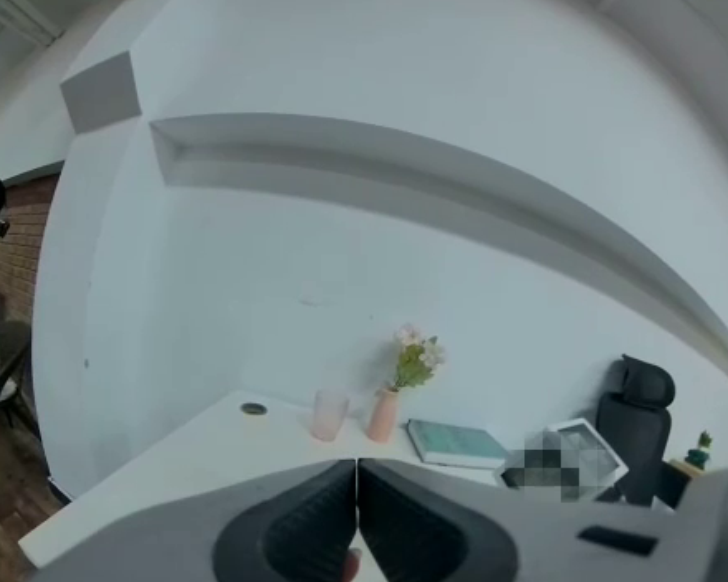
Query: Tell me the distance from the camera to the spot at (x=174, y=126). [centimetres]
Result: 58.6 centimetres
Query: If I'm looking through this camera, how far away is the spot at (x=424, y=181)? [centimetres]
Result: 69.9 centimetres
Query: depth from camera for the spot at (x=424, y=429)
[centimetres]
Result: 57.6 centimetres
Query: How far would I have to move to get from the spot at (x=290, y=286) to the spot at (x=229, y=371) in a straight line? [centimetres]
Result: 31.2 centimetres
